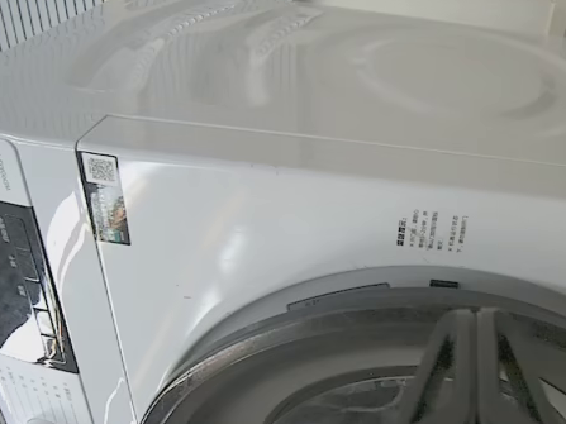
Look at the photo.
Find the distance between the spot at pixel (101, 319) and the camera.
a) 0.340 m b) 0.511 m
b)
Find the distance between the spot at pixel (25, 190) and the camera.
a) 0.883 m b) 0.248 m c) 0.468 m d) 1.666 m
c)
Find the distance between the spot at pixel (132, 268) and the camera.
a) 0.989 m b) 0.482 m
b)
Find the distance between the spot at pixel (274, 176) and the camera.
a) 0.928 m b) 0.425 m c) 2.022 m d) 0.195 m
b)
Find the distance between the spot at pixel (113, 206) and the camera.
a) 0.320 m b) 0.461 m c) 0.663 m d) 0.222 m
b)
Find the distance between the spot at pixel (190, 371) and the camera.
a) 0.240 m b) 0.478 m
b)
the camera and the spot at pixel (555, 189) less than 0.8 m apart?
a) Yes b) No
a)
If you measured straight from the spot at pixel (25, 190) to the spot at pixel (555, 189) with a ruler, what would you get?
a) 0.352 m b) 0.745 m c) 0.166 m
a)
